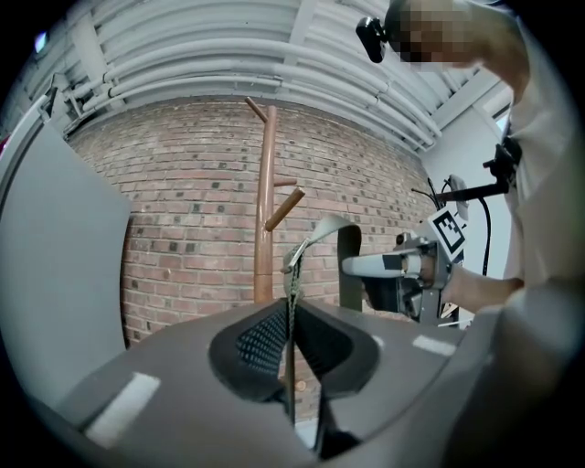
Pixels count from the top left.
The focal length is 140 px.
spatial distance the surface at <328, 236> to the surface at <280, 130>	0.732 m.
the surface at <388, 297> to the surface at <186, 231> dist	0.673 m.
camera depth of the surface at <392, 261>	0.144 m.
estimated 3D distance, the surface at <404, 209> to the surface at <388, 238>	0.370 m.
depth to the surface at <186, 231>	0.495 m.
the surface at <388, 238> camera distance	0.770 m.
